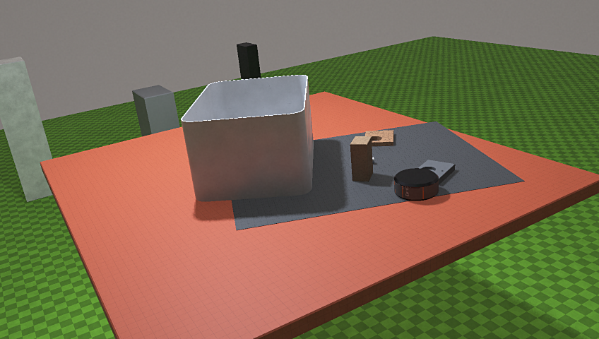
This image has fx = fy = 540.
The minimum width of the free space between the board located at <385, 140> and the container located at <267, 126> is 124 mm.
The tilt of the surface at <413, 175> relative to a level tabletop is 0 deg.
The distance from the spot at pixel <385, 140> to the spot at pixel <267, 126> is 385 mm.
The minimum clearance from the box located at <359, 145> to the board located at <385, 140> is 157 mm.
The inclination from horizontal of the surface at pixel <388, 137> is 0 deg.
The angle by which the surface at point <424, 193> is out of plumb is 0 deg.
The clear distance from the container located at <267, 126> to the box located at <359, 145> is 85 mm.
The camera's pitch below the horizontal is 22 deg.
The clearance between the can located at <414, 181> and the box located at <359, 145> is 67 mm.
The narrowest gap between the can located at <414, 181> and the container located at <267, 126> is 169 mm.
